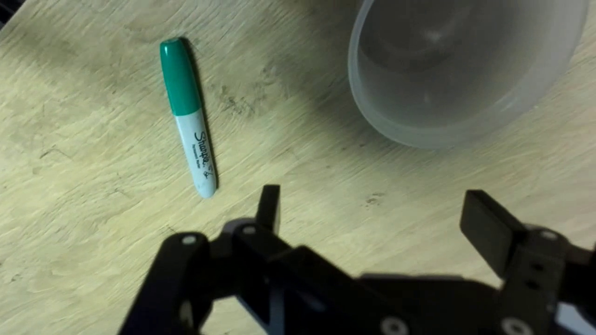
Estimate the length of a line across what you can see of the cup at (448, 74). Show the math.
Real size ≈ 11.8 cm
Edges: (348, 74), (561, 74)
Size in the image = 561 - 348 = 213 px
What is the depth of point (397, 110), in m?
0.212
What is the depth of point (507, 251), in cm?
12.5
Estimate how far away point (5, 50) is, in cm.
23.1
